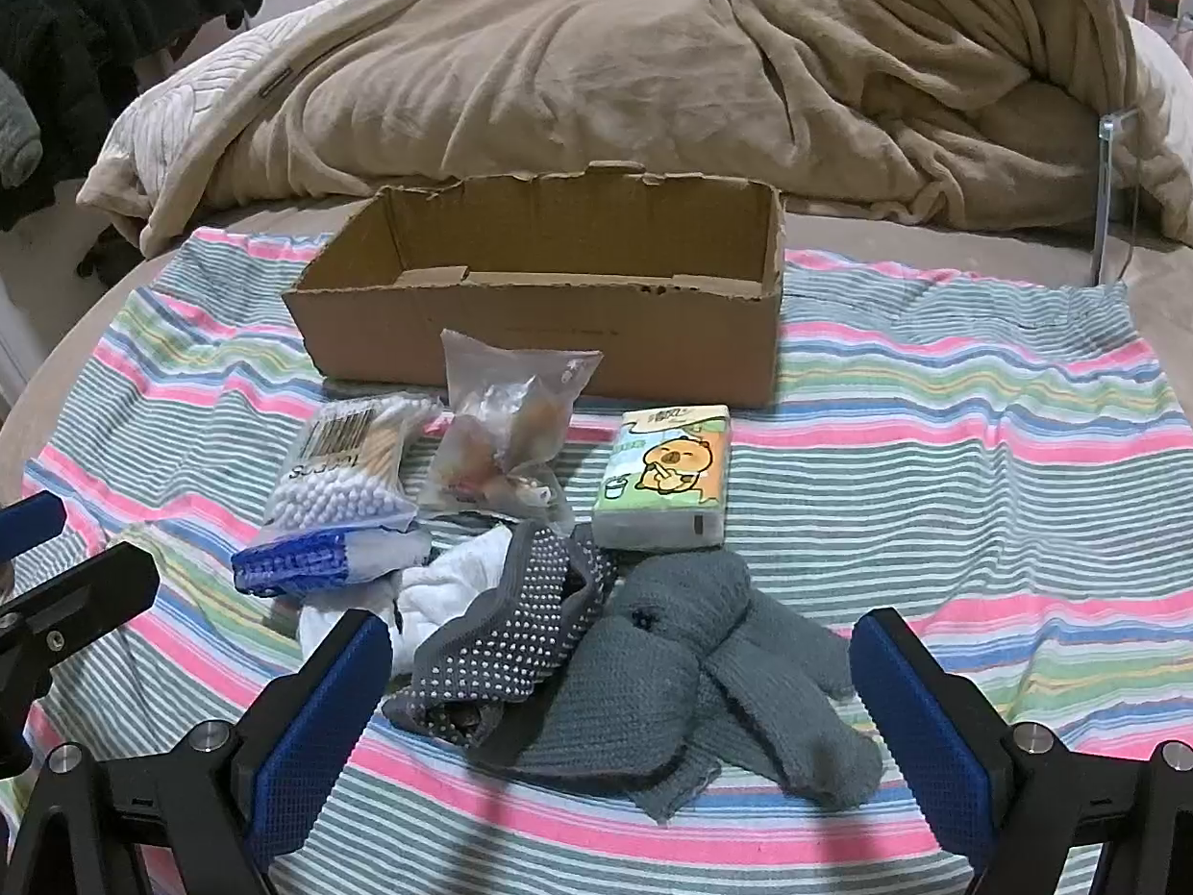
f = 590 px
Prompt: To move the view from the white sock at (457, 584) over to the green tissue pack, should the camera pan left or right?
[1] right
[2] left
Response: [1] right

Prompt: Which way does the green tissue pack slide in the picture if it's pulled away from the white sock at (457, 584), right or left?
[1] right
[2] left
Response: [1] right

